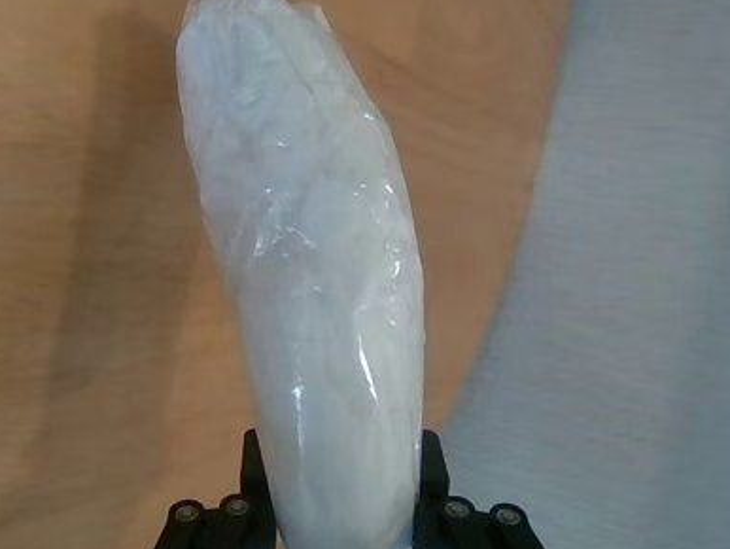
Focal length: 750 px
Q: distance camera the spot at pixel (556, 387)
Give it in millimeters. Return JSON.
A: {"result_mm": 504}
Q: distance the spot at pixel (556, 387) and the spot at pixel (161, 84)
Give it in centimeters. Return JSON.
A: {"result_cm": 38.0}
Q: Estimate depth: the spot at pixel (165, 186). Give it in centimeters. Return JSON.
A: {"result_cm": 20.2}
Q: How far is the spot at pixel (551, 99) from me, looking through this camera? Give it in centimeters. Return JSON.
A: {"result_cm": 54.3}
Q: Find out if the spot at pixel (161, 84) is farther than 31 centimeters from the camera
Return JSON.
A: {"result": false}
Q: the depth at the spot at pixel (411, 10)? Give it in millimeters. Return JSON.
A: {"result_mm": 319}
